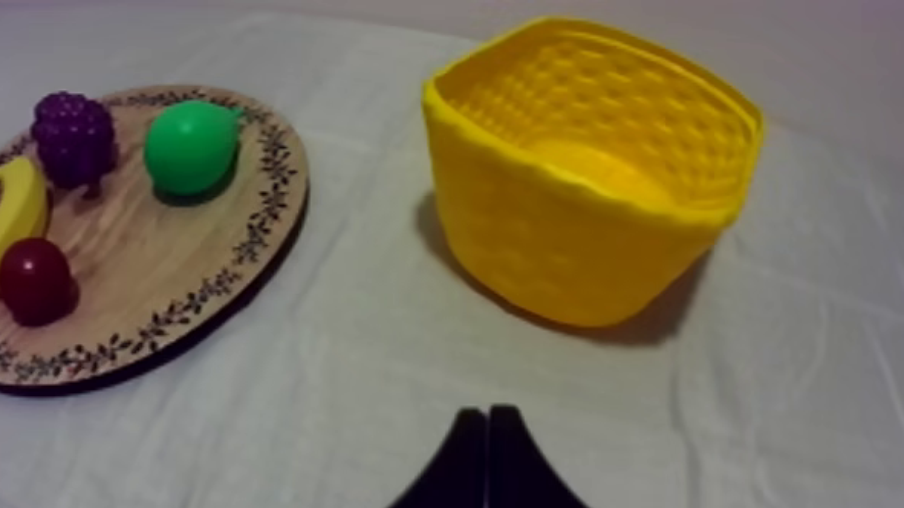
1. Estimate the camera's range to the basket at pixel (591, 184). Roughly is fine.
Approximately 26 centimetres.
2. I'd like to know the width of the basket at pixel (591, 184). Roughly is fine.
Approximately 16 centimetres.
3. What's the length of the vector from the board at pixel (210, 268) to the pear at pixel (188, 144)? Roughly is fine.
Approximately 8 centimetres.
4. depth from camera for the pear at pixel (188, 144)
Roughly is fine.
Approximately 33 centimetres.
